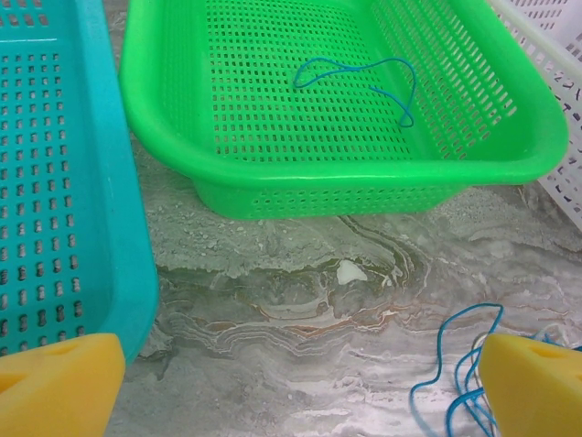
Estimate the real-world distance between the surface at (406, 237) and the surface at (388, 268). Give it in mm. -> 33 mm
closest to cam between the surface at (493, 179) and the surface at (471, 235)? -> the surface at (493, 179)
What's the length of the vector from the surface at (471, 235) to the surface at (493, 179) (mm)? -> 111 mm
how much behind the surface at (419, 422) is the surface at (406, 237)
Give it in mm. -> 67 mm
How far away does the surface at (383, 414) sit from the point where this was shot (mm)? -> 206 mm
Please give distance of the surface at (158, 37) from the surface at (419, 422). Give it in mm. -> 269 mm
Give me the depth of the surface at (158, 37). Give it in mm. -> 205 mm
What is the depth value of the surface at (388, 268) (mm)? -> 257 mm
